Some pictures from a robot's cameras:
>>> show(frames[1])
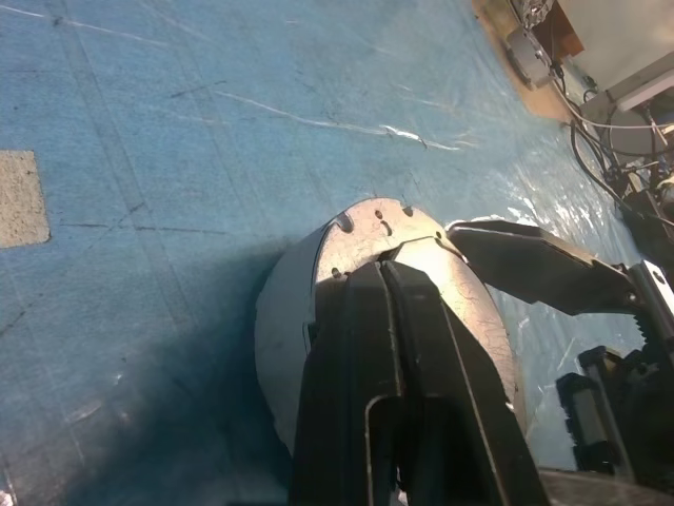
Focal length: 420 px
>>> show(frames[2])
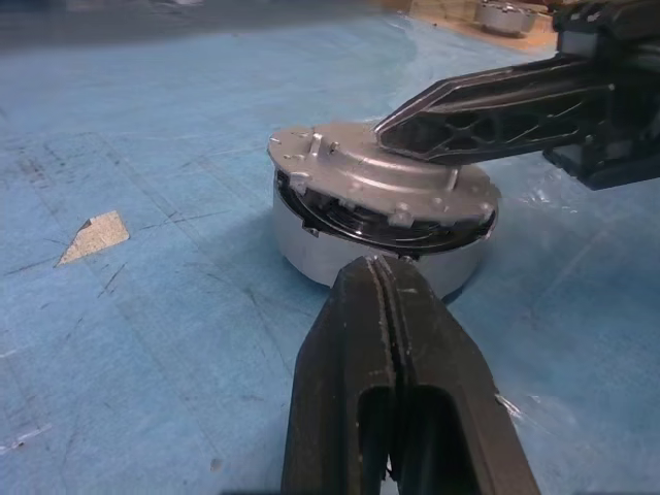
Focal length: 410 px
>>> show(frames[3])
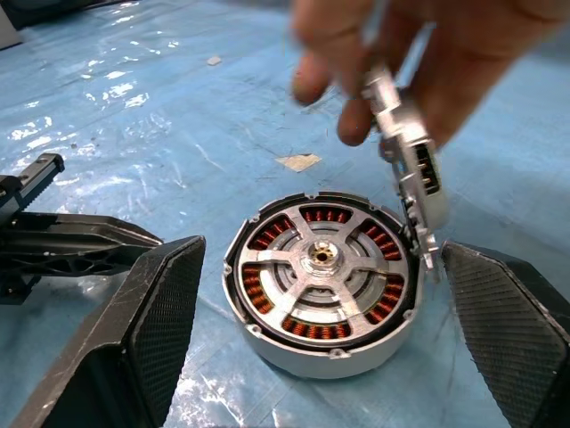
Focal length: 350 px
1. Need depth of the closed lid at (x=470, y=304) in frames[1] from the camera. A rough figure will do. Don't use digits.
One hundred twenty-nine millimetres
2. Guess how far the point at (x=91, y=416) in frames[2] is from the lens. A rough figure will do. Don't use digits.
One hundred sixteen millimetres
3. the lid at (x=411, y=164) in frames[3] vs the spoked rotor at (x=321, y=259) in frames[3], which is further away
The spoked rotor
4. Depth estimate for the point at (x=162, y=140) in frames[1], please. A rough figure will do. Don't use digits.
One hundred thirty millimetres
